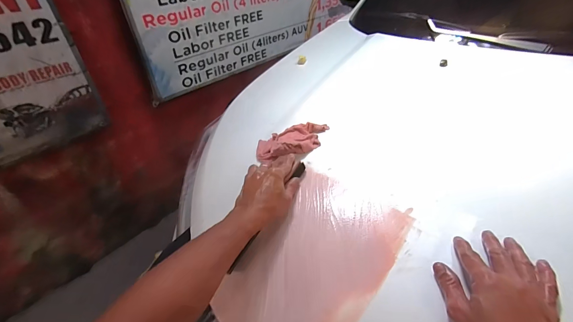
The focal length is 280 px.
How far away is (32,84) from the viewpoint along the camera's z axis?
1.40 meters

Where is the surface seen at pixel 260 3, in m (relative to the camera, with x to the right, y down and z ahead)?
(-0.231, -1.385, 2.470)

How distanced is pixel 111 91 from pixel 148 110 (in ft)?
0.87

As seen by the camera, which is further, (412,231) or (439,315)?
(412,231)

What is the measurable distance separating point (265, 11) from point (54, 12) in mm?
1591

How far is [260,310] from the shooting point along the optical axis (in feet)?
1.29

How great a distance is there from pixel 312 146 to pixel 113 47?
1761 millimetres

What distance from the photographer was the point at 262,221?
1.332ft

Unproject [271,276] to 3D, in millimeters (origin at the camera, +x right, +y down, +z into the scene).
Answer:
(-22, 170, 415)

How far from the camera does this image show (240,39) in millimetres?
2363

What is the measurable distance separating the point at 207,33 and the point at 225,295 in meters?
2.12

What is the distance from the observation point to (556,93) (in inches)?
27.83

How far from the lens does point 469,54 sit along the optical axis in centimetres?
78.2

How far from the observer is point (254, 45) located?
2509mm

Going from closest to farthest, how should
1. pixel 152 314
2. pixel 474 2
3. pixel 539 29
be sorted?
1. pixel 152 314
2. pixel 539 29
3. pixel 474 2

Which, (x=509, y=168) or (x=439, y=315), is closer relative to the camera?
(x=439, y=315)

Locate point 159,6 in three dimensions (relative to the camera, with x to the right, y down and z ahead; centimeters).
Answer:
(-81.0, -98.4, 179.2)

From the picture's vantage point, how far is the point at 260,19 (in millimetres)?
2506

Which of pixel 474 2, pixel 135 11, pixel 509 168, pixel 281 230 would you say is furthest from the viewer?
pixel 135 11

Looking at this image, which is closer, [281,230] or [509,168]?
[281,230]

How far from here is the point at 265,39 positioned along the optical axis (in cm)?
260.6

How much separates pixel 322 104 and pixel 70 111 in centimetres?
153.0

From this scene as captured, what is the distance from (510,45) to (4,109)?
207.7 cm
